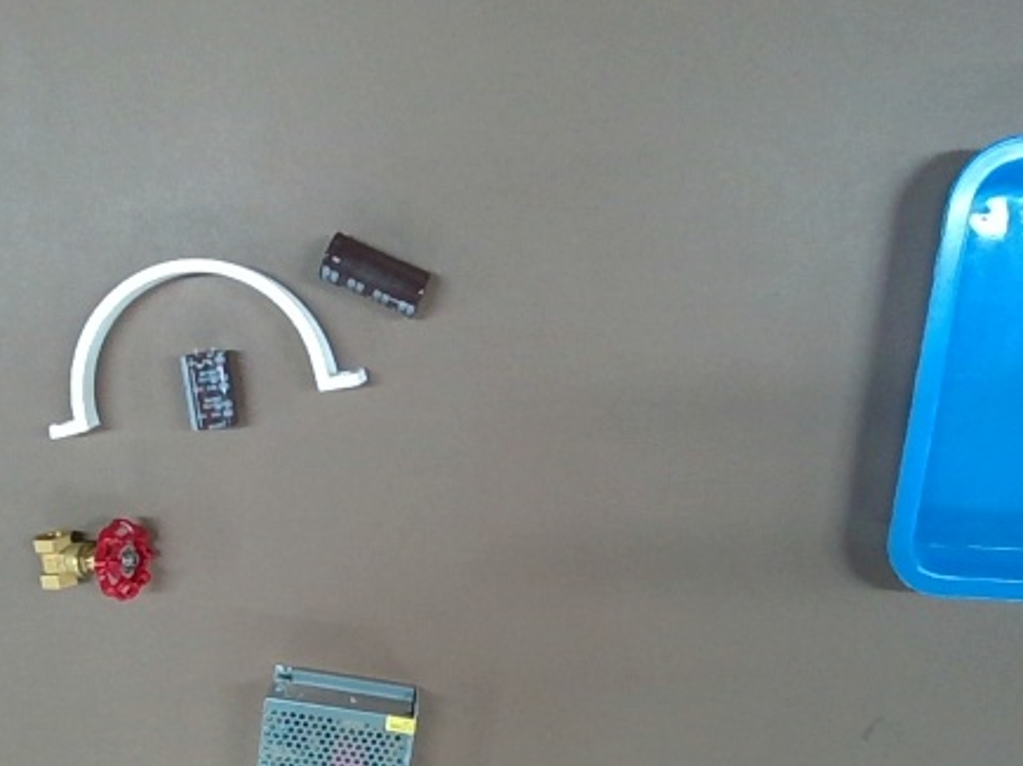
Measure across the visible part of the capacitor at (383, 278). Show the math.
Physical size ≈ 6.3 cm
Endpoints: (325, 253), (425, 297)
Size in pixels = √((425 − 325)² + (297 − 253)²) = 109 px
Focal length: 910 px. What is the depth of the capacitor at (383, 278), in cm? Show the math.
Depth = focal length × physical size / size in pixels = 910 × 6.3 / 109 = 52.6 cm
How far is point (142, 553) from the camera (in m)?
0.589
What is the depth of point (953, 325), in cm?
54.0
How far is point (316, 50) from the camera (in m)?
0.528
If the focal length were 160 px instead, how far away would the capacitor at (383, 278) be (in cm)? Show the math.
Depth = focal length × physical size / size in pixels = 160 × 6.3 / 109 = 9.2 cm
